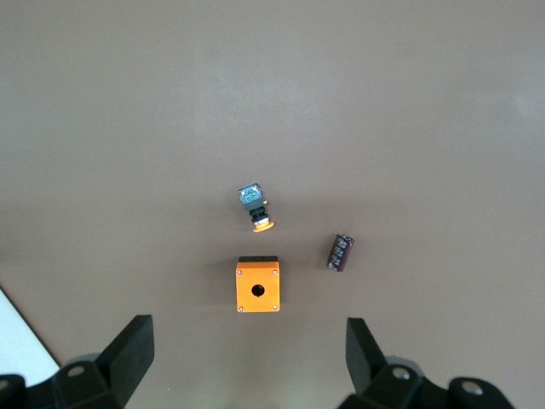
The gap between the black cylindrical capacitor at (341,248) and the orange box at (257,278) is 90 mm.
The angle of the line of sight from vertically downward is 11°.
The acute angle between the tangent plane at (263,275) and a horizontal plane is 5°.
